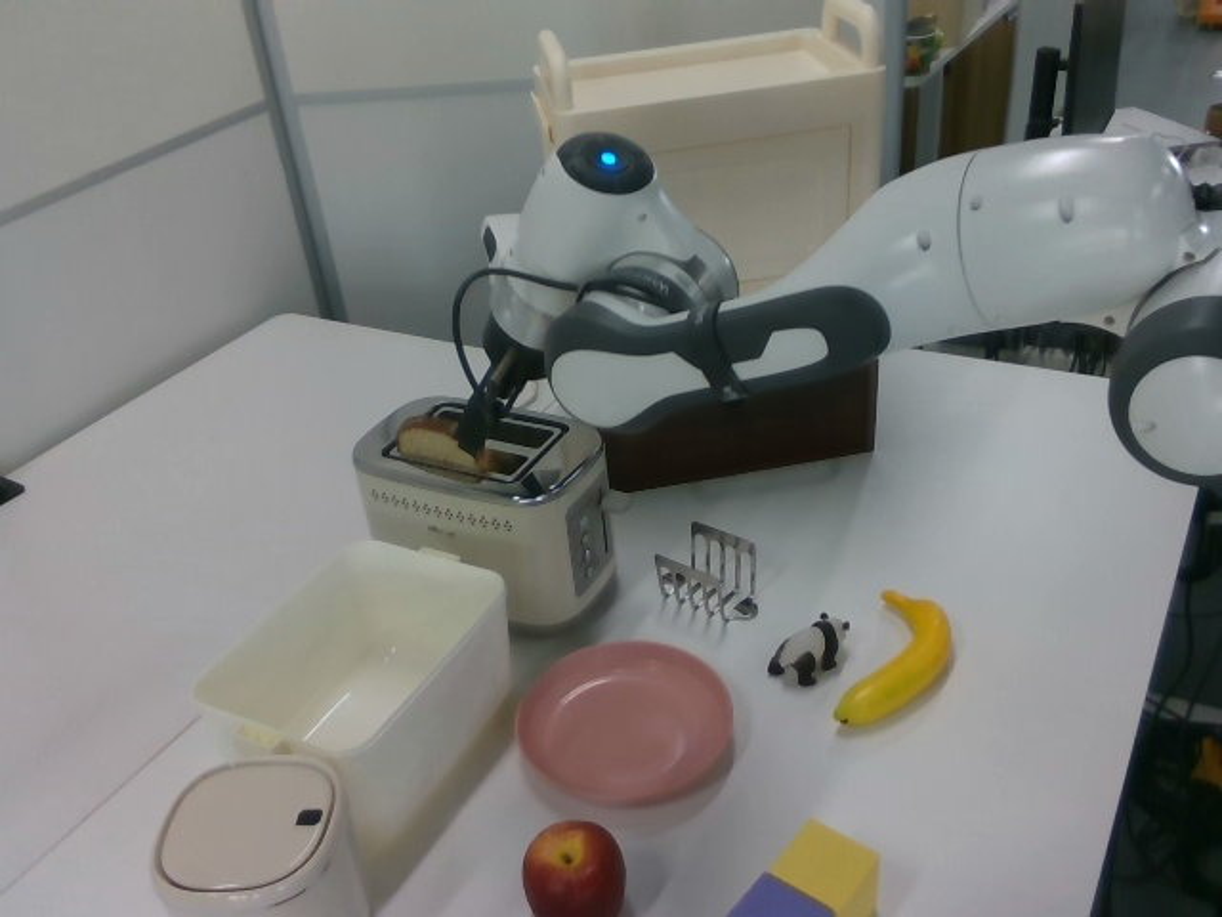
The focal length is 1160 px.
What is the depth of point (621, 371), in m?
0.79
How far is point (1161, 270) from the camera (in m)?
0.65
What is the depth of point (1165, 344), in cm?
59.7
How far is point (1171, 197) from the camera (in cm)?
63.4
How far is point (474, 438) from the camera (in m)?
1.03
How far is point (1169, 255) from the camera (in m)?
0.64
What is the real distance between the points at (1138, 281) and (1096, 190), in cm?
5.7
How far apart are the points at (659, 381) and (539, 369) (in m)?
0.23
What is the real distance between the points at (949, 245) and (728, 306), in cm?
14.4
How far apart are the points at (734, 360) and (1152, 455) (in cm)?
25.4
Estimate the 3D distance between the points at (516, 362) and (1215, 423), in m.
0.56
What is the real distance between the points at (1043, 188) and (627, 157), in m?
0.30
